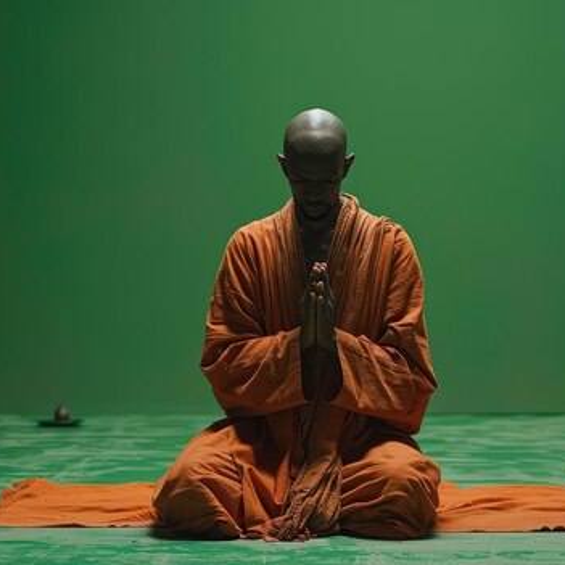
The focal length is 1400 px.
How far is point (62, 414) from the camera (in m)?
7.375
